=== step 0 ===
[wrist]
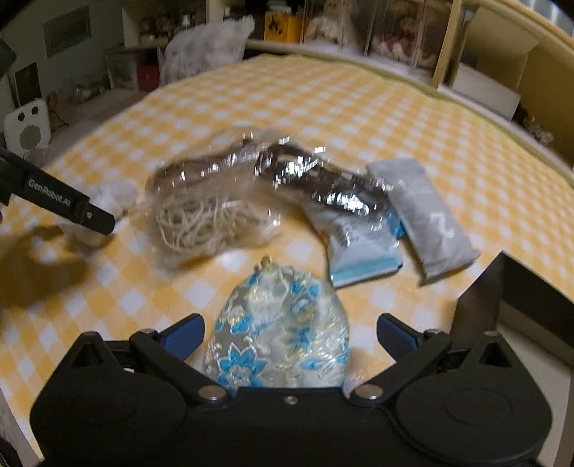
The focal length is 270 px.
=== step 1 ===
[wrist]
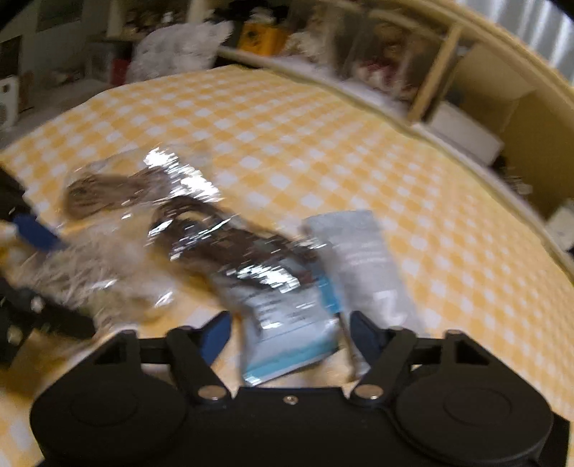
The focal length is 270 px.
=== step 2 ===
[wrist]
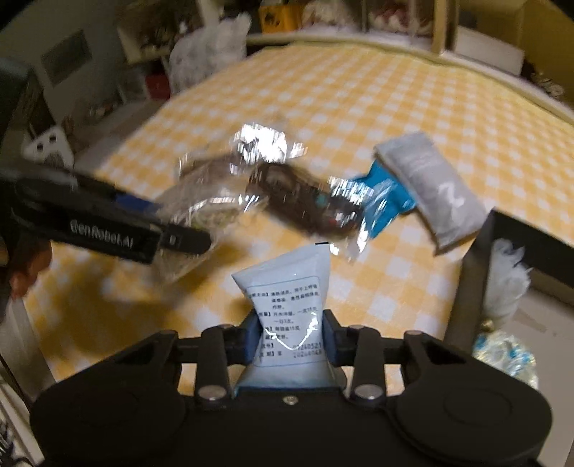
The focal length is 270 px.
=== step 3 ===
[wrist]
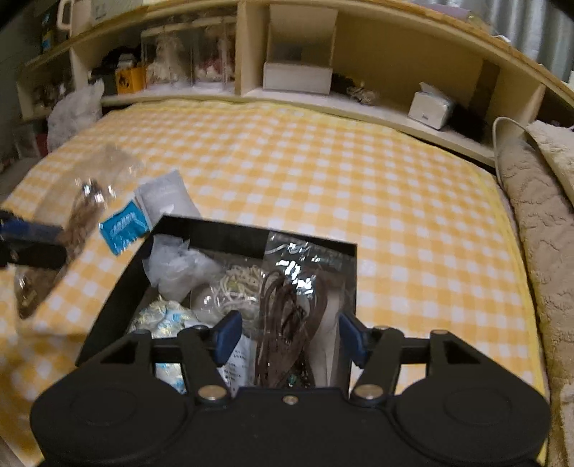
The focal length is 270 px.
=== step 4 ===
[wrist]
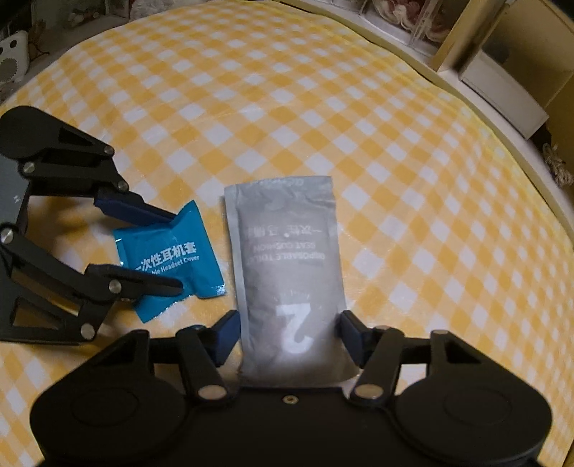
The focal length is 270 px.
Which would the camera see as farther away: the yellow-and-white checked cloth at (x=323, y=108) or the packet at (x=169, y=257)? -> the yellow-and-white checked cloth
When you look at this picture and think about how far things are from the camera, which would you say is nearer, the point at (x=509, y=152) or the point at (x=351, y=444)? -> the point at (x=351, y=444)
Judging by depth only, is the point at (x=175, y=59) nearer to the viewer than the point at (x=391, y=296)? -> no
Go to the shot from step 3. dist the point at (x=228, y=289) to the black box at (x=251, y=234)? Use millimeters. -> 57 millimetres
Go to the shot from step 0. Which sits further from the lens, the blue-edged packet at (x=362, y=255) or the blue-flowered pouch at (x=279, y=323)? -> the blue-edged packet
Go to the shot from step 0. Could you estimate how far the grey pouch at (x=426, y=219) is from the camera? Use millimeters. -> 226 millimetres
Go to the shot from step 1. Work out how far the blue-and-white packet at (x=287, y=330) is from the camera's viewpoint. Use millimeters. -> 155 millimetres
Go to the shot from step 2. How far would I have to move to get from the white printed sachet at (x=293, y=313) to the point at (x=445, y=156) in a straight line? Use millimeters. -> 275 millimetres
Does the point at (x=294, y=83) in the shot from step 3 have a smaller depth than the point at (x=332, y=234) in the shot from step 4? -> no
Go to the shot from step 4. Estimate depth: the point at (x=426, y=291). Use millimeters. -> 191 millimetres
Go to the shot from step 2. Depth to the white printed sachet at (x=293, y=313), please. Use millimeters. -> 126 millimetres
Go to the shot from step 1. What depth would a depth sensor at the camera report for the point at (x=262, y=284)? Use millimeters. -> 165 millimetres
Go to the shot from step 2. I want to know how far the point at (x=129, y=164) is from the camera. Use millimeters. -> 336 millimetres
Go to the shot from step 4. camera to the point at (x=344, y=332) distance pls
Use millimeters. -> 140 millimetres
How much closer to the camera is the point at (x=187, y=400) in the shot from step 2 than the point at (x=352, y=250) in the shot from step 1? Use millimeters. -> 163 millimetres
